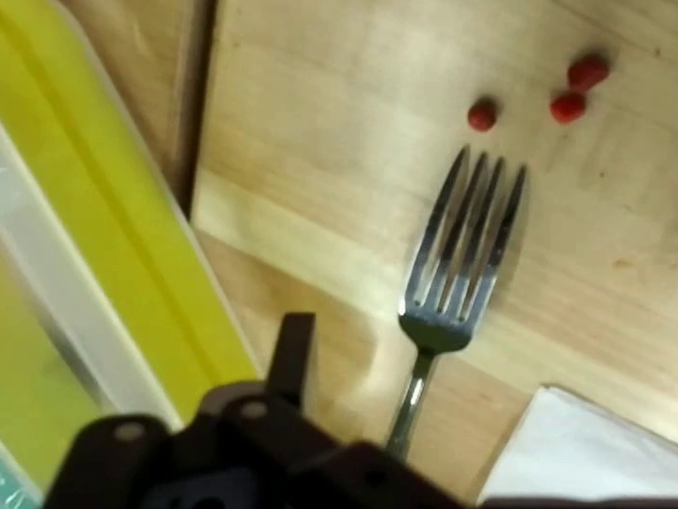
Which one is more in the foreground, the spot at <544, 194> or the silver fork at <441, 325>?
the spot at <544, 194>

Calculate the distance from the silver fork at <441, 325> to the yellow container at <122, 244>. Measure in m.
0.103 metres

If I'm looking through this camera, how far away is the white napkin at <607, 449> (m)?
0.236 metres

